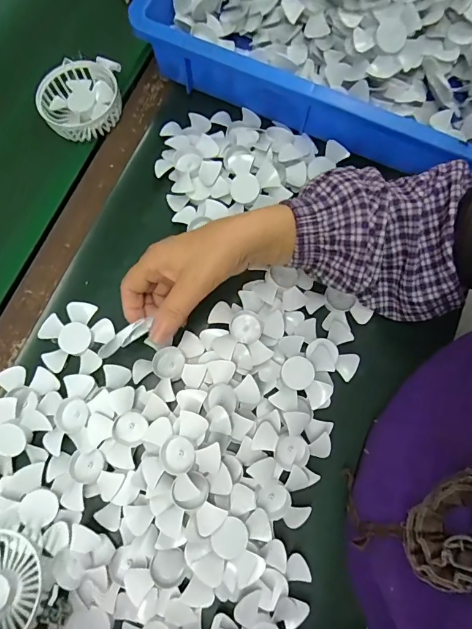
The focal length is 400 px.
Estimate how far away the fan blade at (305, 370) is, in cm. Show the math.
Edges: (316, 338), (315, 410)
Real size: about 6.9 cm
Size in the image = sqrt((316 - 315)^2 + (410 - 338)^2) = 72 px
Depth = focal length * real size / size in the image = 400 * 6.9 / 72 = 38.3 cm
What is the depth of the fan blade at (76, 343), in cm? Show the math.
Edges: (37, 335), (115, 335)
Real size: about 7.8 cm
Size in the image = 115 - 37 = 78 px
Depth = focal length * real size / size in the image = 400 * 7.8 / 78 = 40.0 cm
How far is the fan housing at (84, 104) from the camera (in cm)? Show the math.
Edges: (35, 99), (121, 99)
Real size: about 10.0 cm
Size in the image = 121 - 35 = 86 px
Depth = focal length * real size / size in the image = 400 * 10.0 / 86 = 46.5 cm
